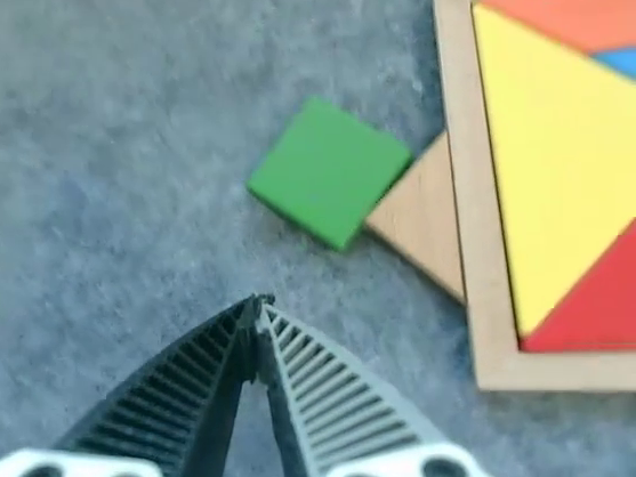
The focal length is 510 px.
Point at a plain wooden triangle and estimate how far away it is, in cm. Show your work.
Position in the image: (425, 219)
Endpoints: (367, 226), (455, 217)
Size in the image = √((455 - 367)² + (226 - 217)²) = 88 px
Actual size ≈ 2.4 cm
Distance = focal length × actual size / size in the image = 510 × 2.4 / 88 = 13.9 cm
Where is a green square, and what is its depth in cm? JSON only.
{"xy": [328, 169], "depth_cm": 15.2}
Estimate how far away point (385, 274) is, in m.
0.151
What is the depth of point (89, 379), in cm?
16.8
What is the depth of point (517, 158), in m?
0.138
